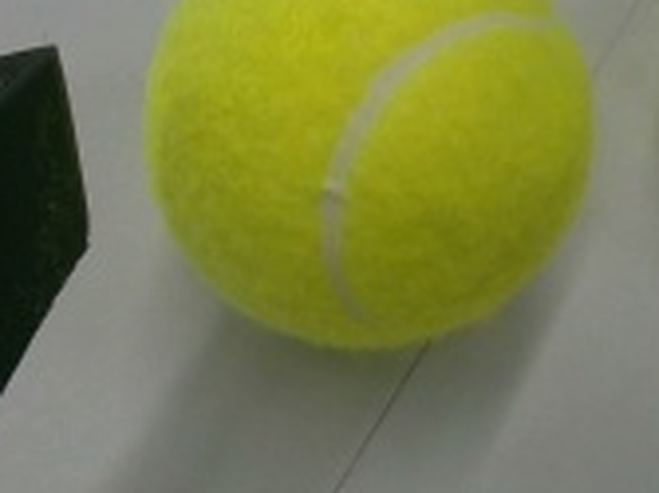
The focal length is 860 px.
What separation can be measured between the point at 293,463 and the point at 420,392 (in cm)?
2.4

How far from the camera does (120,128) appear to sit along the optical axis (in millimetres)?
164

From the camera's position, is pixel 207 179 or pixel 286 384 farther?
pixel 286 384

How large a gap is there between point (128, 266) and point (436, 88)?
0.08m

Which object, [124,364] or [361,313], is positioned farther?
[124,364]

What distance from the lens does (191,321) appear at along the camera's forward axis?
0.15 meters

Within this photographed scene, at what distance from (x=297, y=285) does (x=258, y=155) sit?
1.8cm

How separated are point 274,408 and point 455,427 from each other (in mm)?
31

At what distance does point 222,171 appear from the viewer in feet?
0.35

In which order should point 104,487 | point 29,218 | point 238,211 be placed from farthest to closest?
1. point 104,487
2. point 238,211
3. point 29,218

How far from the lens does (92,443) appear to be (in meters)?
0.15

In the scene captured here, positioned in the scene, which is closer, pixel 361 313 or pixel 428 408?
pixel 361 313

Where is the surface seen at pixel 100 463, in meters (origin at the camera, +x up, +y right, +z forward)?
(-0.035, -0.036, 0.145)

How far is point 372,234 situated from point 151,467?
0.07 m

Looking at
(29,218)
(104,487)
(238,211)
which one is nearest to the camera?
(29,218)

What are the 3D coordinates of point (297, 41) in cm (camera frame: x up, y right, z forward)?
(2.4, -0.4, 10.0)

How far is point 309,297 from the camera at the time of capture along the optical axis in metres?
0.11

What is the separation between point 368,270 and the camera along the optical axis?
0.11 m

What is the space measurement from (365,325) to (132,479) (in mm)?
54

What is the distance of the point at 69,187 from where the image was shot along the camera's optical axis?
94 mm

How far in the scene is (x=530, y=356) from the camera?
0.15 meters

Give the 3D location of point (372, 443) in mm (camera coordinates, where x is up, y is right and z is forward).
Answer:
(-33, 8, 148)

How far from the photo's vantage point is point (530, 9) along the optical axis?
11.0cm
